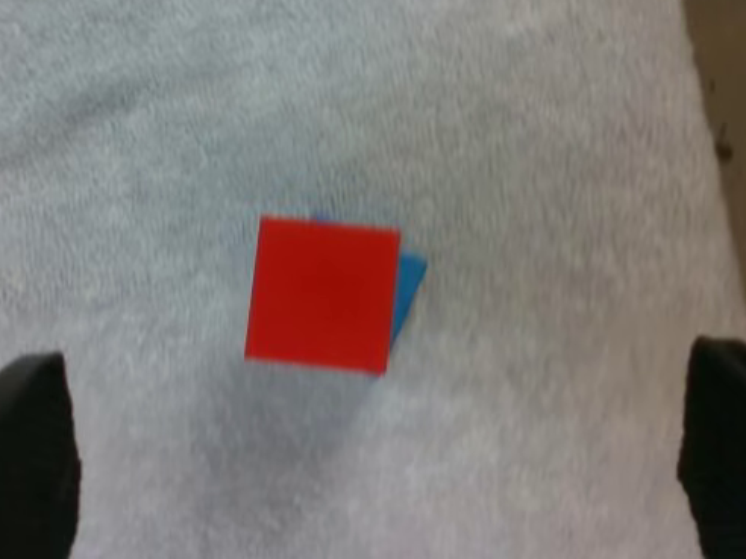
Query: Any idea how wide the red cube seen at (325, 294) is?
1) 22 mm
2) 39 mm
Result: 2
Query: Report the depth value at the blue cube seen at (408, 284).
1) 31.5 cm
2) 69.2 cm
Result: 1
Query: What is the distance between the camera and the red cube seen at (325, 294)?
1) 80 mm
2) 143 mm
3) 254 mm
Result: 3
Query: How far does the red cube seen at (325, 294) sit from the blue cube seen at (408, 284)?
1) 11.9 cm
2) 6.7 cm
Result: 2
